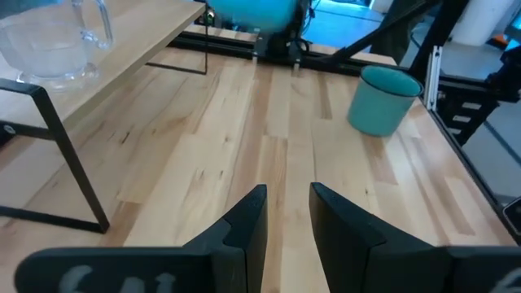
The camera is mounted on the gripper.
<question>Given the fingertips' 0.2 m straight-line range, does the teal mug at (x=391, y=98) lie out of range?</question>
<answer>yep</answer>
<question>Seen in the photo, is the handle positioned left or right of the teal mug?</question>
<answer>left</answer>
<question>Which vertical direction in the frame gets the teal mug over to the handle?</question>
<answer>up</answer>
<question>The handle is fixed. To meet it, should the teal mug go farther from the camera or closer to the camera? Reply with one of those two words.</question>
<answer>closer</answer>
